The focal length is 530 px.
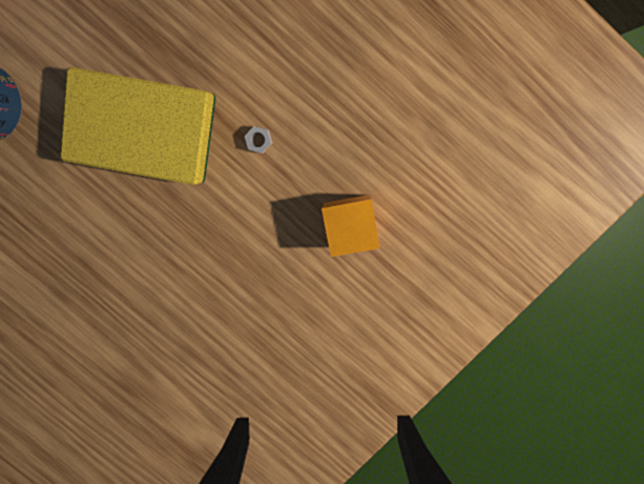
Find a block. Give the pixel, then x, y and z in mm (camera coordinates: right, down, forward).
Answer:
[350,225], at (22, -13, 409)

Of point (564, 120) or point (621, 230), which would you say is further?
point (621, 230)

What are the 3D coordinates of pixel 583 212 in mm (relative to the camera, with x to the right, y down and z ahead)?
(216, -25, 436)

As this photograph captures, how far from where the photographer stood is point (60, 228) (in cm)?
46.4

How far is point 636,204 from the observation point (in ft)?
3.394

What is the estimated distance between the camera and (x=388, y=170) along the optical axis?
43.9 centimetres

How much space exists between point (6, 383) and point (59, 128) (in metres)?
0.246

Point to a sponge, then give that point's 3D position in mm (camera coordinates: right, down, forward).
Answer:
[137, 126], at (-147, -91, 419)

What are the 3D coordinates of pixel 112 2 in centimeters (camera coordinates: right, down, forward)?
(-16.9, -19.4, 42.7)

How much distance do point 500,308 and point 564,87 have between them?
0.187 m

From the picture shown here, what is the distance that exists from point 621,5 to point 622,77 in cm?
51.6

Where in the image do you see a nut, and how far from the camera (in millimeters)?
(250, 141), 431 millimeters

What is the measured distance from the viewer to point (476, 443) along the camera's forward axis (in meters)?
1.146

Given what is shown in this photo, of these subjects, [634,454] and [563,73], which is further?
[634,454]

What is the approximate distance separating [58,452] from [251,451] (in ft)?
0.619

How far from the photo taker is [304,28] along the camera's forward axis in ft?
1.385

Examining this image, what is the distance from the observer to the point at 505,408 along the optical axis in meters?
1.127

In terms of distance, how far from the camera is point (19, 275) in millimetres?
474

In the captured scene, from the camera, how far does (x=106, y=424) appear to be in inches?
19.57
